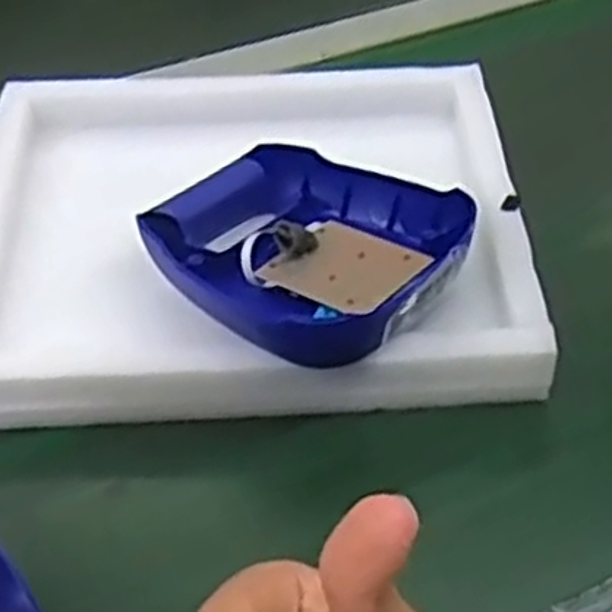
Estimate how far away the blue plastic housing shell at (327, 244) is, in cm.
61.5
